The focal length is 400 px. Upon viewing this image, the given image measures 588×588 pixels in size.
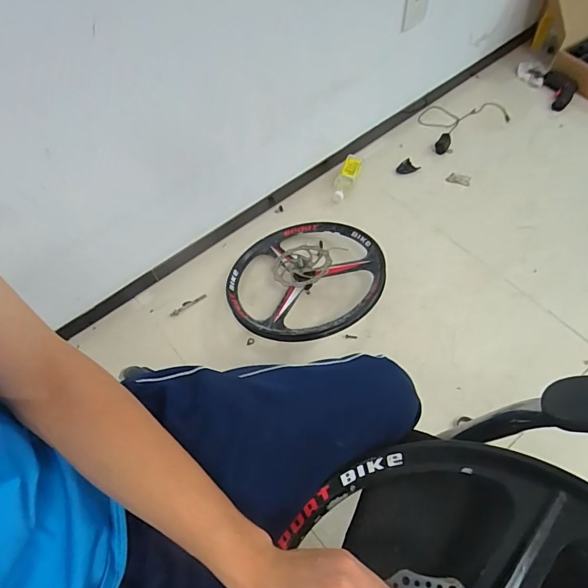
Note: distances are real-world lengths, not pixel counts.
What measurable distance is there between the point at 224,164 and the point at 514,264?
827mm

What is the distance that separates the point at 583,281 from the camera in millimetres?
1101

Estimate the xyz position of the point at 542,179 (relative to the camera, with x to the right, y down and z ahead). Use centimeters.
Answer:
(74.7, -33.4, 129.9)

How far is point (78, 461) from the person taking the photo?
30.1 cm

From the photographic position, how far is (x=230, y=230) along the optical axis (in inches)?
49.28

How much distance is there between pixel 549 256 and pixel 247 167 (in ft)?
2.856

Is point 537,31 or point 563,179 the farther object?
point 537,31

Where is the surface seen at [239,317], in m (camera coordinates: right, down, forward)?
(-0.137, 0.064, 0.999)

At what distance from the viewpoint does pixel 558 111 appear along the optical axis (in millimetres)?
1494

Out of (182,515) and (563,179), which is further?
(563,179)

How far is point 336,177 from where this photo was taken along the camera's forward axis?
52.71 inches

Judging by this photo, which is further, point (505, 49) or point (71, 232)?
point (505, 49)

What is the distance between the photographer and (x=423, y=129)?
4.919 feet

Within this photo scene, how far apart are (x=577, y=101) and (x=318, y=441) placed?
158.9 centimetres

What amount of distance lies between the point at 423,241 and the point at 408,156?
345mm

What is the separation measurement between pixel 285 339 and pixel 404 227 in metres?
0.534

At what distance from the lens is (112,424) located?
30.5 centimetres

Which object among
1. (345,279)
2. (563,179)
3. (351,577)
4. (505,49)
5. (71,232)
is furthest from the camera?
(505,49)

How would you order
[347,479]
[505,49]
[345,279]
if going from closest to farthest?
[347,479] → [345,279] → [505,49]

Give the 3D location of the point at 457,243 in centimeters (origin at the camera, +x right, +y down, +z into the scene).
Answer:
(47.0, -13.8, 120.9)

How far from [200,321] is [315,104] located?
2.345 feet

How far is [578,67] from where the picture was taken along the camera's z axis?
1436mm

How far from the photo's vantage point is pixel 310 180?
4.550ft
